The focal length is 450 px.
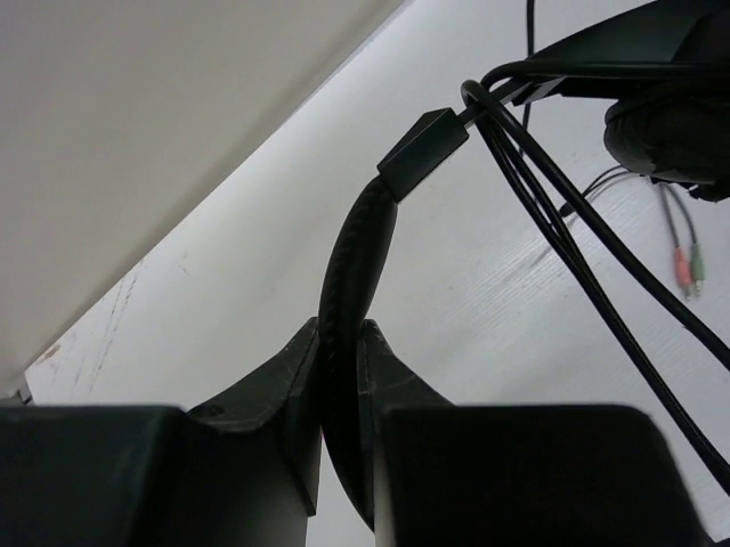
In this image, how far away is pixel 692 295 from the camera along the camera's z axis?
0.385 m

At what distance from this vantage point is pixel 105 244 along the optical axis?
1.843 feet

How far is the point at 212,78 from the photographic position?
0.494 metres

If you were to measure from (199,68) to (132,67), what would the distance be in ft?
0.223

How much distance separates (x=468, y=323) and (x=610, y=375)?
0.133m

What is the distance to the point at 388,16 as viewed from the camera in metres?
0.569

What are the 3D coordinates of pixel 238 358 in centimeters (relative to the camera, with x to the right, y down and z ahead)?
(-15.1, 9.2, 52.1)

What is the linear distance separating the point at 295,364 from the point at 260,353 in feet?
1.423

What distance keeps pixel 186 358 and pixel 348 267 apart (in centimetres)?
49.1

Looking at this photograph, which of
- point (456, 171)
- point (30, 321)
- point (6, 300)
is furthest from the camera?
point (30, 321)

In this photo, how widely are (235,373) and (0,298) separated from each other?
294 millimetres

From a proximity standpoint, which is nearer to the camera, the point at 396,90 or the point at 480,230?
the point at 480,230

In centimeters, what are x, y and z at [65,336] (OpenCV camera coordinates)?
(-42.4, 8.0, 61.9)

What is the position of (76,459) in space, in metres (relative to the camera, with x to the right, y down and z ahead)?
(-0.021, 0.013, 0.032)

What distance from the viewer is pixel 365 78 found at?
552 mm

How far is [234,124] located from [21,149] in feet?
0.736

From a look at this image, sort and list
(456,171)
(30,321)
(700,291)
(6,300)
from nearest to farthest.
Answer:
(700,291) < (456,171) < (6,300) < (30,321)

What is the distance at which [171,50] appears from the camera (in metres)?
0.444

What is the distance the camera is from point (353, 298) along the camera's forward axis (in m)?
0.116

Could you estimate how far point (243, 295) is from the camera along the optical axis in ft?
1.769

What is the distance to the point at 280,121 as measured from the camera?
585 mm

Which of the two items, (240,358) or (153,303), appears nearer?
(240,358)

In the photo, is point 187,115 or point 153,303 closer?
point 187,115
